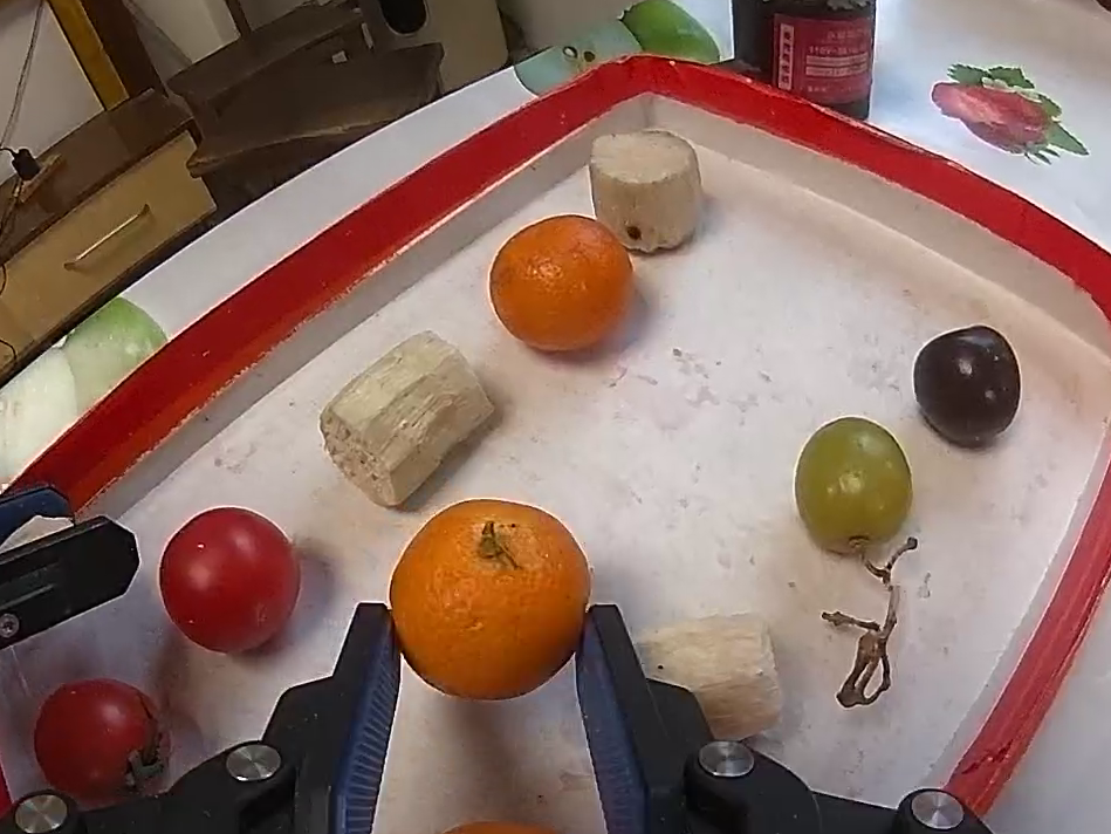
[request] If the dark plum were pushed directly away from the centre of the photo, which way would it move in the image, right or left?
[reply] Right.
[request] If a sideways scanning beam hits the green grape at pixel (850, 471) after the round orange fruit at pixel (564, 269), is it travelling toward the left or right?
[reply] Right.
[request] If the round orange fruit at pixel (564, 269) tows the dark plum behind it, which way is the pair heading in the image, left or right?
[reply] Left.
